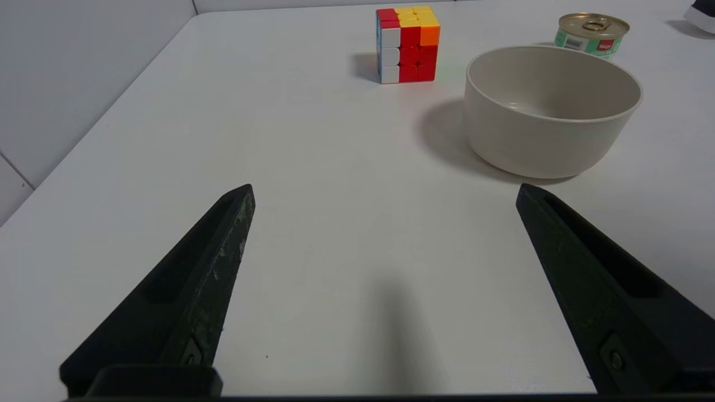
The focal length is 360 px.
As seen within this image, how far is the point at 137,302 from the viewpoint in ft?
0.239

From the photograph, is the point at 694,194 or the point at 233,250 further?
the point at 694,194

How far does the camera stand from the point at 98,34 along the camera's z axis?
1.125 feet

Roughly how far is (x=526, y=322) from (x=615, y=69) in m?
0.198

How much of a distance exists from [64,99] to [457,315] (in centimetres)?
35.3

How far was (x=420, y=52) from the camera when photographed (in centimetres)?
34.6

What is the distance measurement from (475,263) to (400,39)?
22.8 cm

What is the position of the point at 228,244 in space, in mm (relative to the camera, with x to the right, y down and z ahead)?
(-34, 12, 96)

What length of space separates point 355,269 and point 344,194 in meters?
0.064

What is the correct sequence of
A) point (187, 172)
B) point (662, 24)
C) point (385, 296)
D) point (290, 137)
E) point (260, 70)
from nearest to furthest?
1. point (385, 296)
2. point (187, 172)
3. point (290, 137)
4. point (260, 70)
5. point (662, 24)

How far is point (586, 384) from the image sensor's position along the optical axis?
0.529ft

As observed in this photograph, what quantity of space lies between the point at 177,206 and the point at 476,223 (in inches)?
8.04

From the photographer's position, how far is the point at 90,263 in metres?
0.222

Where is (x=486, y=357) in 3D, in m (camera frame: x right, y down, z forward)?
(0.063, 0.076, 0.172)

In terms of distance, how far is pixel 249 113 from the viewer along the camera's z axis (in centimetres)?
33.6

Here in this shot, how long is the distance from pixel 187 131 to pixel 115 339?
0.287 meters

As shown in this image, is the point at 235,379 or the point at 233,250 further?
the point at 235,379

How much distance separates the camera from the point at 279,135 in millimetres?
309

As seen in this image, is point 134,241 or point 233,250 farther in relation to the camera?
point 134,241

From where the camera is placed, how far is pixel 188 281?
78 millimetres

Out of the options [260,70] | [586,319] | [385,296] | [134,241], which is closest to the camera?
[586,319]

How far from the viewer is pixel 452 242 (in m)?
0.220

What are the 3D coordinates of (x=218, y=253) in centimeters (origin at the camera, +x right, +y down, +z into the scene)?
(-3.3, 1.4, 8.8)
